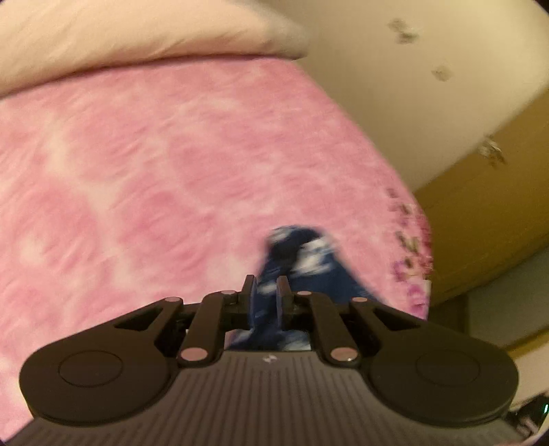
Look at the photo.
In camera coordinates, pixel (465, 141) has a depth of 117.0 centimetres.
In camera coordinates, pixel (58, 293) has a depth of 16.2 centimetres.
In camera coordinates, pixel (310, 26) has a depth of 133.9 centimetres.
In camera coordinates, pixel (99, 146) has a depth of 25.2 centimetres.
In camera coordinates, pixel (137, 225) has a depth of 24.0 centimetres.
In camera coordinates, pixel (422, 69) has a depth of 113.0 centimetres.
